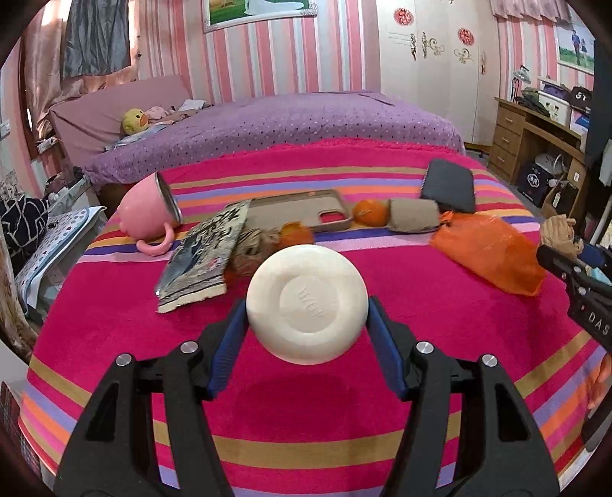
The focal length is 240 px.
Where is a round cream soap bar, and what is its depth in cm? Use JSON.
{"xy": [307, 302], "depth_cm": 10.6}
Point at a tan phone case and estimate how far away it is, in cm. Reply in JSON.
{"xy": [295, 210], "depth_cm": 28.2}
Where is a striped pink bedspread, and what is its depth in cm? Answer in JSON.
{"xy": [306, 401], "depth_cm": 12.1}
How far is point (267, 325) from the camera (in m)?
0.102
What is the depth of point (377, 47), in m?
1.642
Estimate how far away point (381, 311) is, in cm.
9.8
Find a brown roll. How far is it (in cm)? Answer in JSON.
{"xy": [413, 216], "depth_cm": 23.1}
